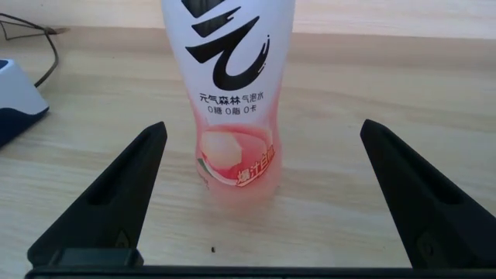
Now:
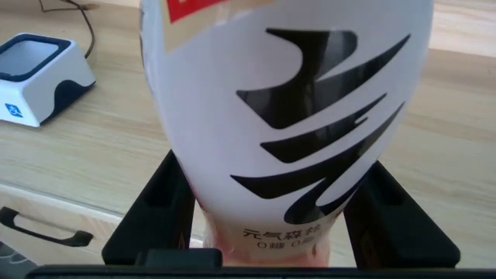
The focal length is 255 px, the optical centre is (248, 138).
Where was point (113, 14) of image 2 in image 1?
[84, 35]
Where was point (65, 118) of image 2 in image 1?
[5, 157]
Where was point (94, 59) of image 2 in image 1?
[55, 83]
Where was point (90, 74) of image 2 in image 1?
[41, 100]
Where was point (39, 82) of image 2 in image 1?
out of view
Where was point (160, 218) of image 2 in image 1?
on the gripper
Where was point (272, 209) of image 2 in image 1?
moved
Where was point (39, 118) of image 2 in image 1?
out of view
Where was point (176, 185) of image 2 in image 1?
on the gripper
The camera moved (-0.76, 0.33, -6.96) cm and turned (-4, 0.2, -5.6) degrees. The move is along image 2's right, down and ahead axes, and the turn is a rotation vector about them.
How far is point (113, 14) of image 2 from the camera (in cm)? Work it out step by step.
Match in image 1: (84, 35)
Lens distortion: small
Without the rotation = (84, 35) rotated by (4, -0.2, 5.6) degrees = (89, -3)
Shift in x = 89 − 113 = -24 px
Pixels from centre = 89 − 248 = -159 px
Depth = (focal length × move right − pixels from centre × move ahead) ÷ shift = (255 × (-0.76) − (-159) × (-6.96)) ÷ (-24) = (-193.8 − 1106.64) ÷ (-24) = -1300.44 ÷ (-24) = 54.2 cm
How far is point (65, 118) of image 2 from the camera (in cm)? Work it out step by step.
Match in image 1: (5, 157)
Lens distortion: small
Without the rotation = (5, 157) rotated by (4, -0.2, 5.6) degrees = (3, 115)
Shift in x = 3 − 65 = -62 px
Pixels from centre = 3 − 248 = -245 px
Depth = (focal length × move right − pixels from centre × move ahead) ÷ shift = (255 × (-0.76) − (-245) × (-6.96)) ÷ (-62) = (-193.8 − 1705.2) ÷ (-62) = -1899 ÷ (-62) = 30.6 cm
